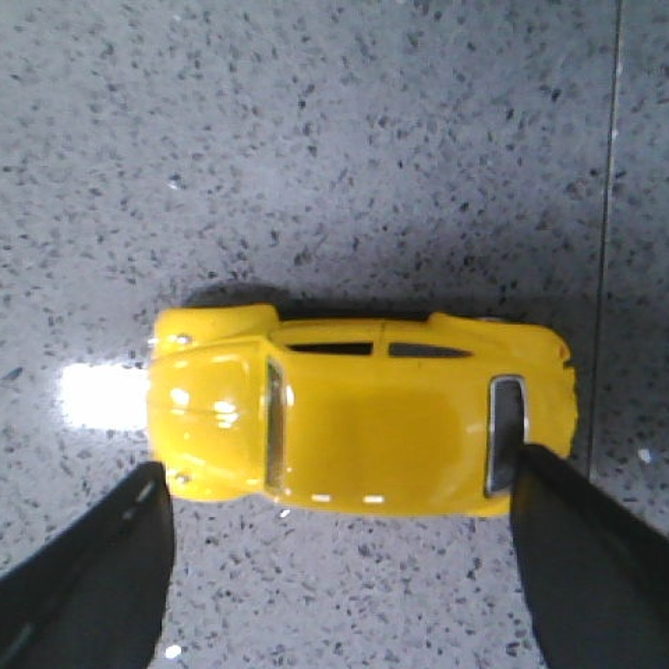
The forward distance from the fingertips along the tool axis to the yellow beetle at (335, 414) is 1.4in.
